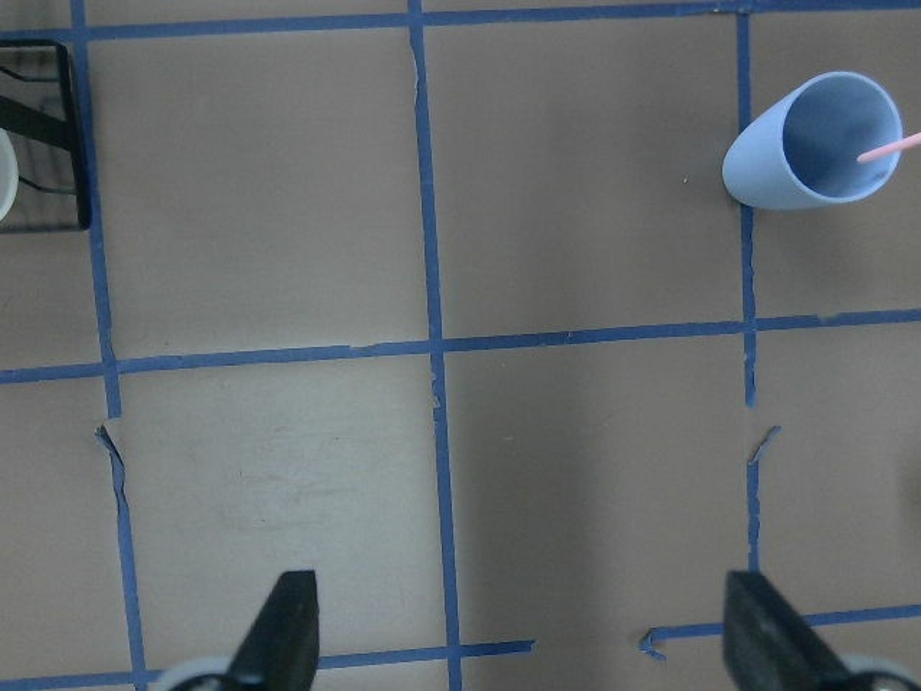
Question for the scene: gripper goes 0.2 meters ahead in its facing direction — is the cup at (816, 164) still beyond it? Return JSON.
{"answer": true}

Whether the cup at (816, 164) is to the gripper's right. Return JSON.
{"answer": true}

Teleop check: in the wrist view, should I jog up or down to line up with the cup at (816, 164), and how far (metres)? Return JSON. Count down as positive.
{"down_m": -0.154}

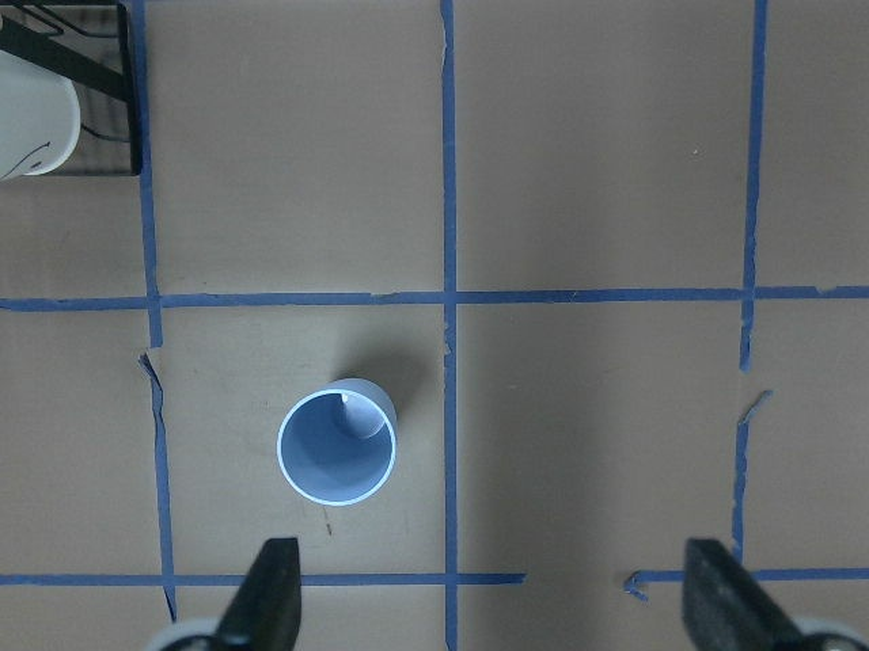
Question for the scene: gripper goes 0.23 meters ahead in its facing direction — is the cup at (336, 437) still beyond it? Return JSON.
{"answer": true}

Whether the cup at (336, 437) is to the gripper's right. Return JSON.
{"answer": false}

